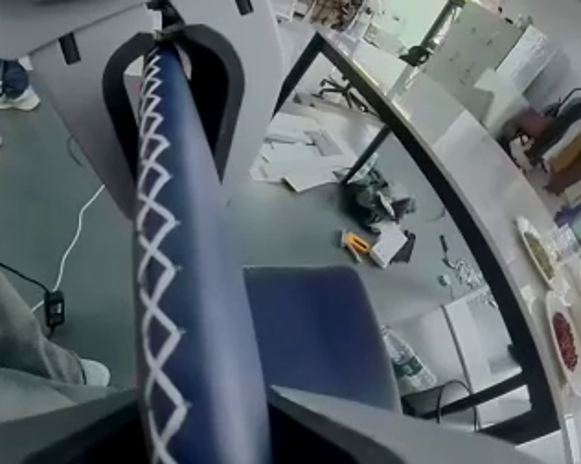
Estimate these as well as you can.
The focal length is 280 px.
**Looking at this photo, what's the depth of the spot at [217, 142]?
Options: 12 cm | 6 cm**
12 cm

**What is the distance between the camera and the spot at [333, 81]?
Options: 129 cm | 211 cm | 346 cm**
346 cm

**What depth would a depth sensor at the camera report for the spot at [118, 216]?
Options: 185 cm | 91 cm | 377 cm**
91 cm

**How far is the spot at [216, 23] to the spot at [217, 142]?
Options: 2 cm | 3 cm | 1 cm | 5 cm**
5 cm

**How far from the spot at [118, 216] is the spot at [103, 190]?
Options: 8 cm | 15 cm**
15 cm

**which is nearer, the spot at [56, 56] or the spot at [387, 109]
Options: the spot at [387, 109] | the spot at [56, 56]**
the spot at [56, 56]

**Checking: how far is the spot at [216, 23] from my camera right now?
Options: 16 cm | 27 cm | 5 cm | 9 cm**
9 cm

